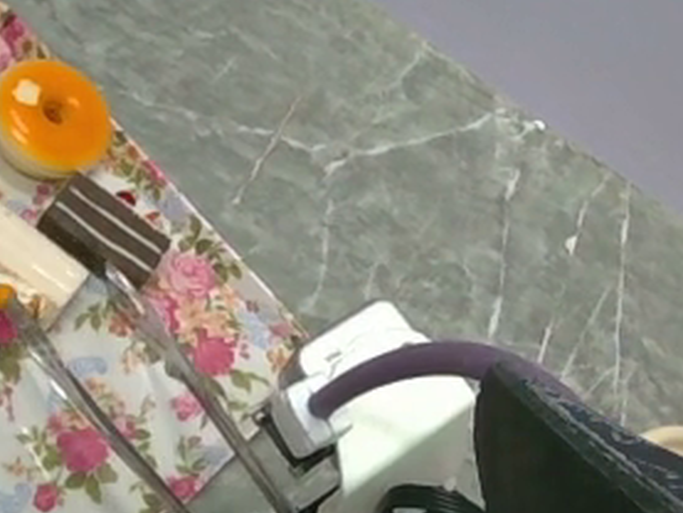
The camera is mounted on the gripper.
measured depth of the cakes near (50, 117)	0.520 m
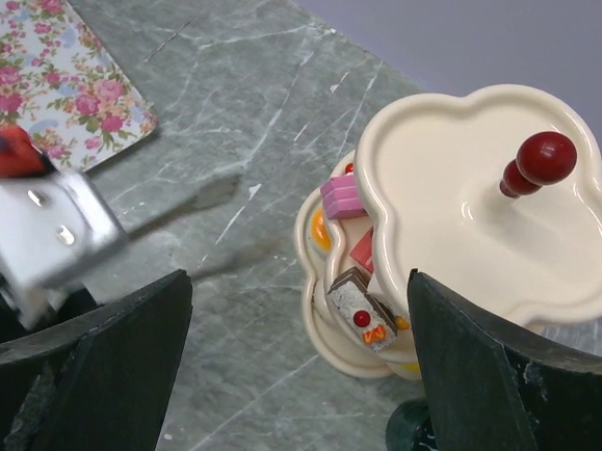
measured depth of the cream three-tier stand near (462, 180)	0.291 m
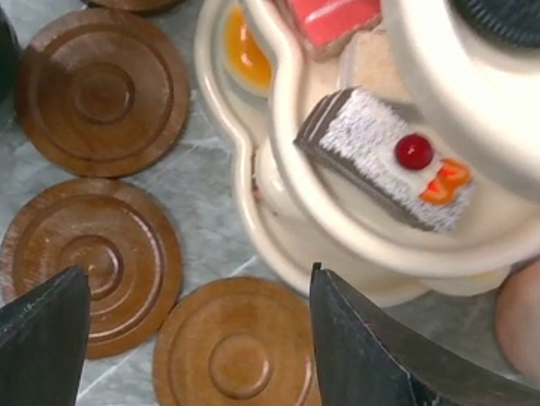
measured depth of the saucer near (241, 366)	0.360 m
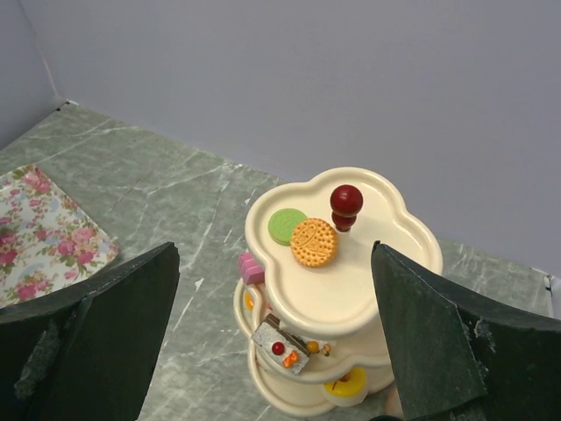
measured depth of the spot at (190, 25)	0.579 m
